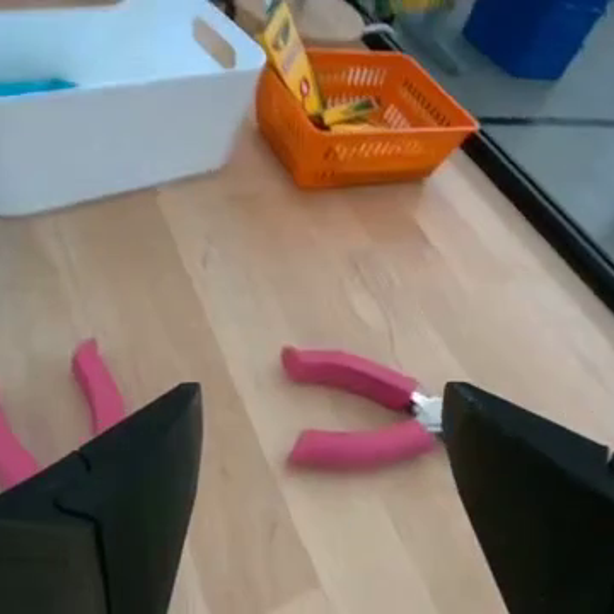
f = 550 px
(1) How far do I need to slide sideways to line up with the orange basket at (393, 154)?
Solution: 8.1 cm to the right
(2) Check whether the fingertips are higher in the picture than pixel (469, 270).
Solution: no
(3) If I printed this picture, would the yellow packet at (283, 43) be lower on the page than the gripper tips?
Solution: no
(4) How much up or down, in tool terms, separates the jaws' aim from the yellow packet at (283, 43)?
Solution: 9.6 cm up
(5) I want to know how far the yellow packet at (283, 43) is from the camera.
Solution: ~40.0 cm
